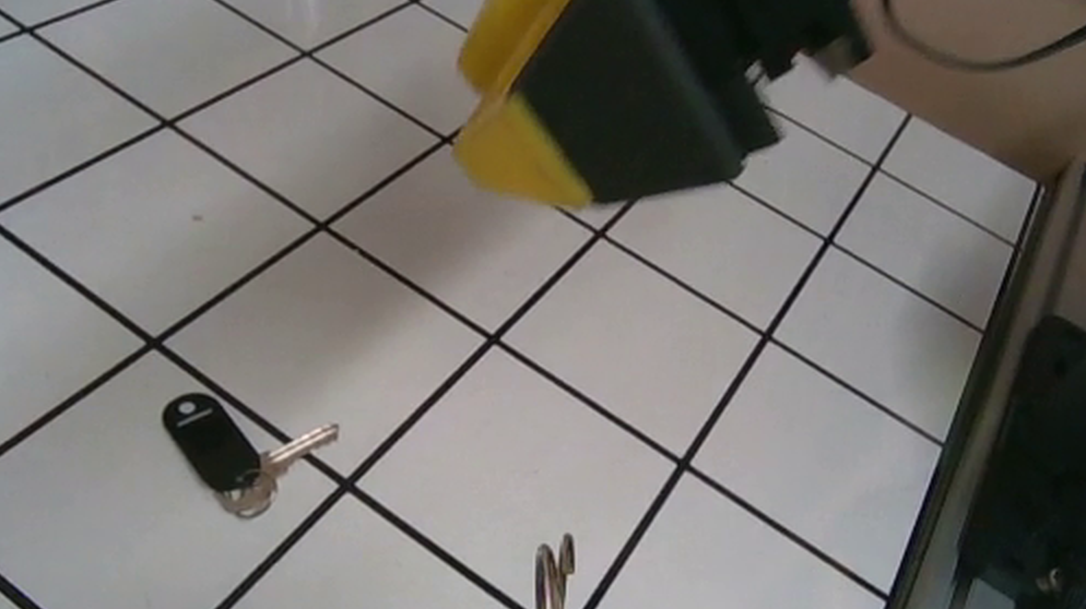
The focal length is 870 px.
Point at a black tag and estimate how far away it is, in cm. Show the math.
Position in the image: (219, 452)
Edges: (189, 460), (234, 425)
Size in the image = √((234 - 189)² + (460 - 425)²) = 57 px
Real size ≈ 2.0 cm
Depth = focal length · real size / size in the image = 870 · 2.0 / 57 = 30.5 cm
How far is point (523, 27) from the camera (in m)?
0.263
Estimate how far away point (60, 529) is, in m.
0.290
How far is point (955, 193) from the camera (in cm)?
56.1
